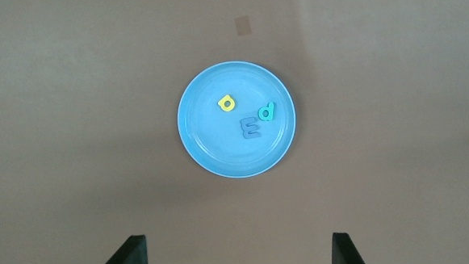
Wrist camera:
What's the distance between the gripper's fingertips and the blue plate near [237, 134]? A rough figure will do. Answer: The Euclidean distance from the gripper fingertips to the blue plate near [237, 134] is 0.39 m.
